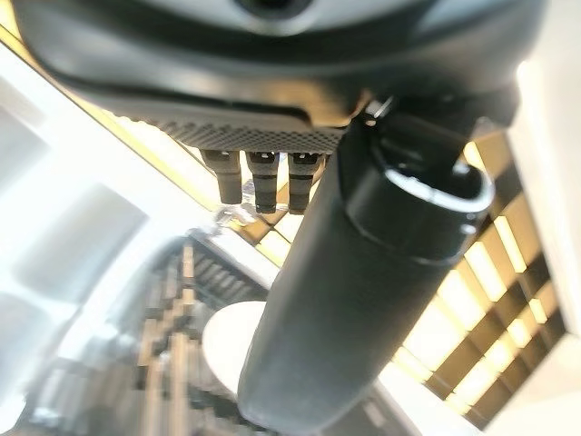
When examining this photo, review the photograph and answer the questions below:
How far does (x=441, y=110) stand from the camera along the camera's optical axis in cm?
4.8

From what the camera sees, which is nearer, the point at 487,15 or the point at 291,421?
the point at 487,15

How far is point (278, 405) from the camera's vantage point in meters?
0.084

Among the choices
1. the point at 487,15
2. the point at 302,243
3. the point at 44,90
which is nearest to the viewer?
the point at 487,15

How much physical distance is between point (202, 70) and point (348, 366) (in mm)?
69

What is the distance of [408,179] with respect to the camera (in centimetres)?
4.9

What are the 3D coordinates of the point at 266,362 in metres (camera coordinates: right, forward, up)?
(-0.011, 0.079, -0.038)

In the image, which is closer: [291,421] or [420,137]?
[420,137]

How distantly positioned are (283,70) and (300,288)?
1.76 inches

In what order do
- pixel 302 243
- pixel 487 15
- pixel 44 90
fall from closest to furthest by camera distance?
pixel 487 15 < pixel 302 243 < pixel 44 90

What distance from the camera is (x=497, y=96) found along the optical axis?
1.86 inches

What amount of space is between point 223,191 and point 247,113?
99mm

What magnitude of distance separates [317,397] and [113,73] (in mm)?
86

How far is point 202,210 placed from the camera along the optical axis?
18.95 inches

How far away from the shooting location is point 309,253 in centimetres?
6.3

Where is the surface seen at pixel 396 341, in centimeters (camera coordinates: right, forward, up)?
(2.2, 6.5, -2.6)

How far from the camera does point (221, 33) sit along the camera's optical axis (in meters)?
0.040

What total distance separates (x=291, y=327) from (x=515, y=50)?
0.068 metres

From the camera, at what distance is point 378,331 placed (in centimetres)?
6.2

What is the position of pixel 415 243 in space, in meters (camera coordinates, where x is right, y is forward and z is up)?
(0.021, 0.052, -0.003)

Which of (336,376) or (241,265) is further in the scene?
(241,265)

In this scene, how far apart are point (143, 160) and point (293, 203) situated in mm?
363

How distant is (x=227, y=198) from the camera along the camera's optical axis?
152 millimetres
